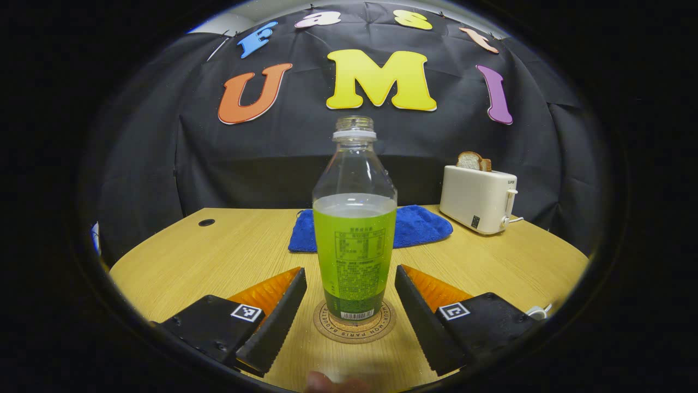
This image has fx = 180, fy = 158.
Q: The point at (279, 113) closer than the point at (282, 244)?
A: no
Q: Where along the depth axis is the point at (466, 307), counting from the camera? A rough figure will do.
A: roughly 6 cm
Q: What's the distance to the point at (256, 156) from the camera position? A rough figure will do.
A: roughly 47 cm
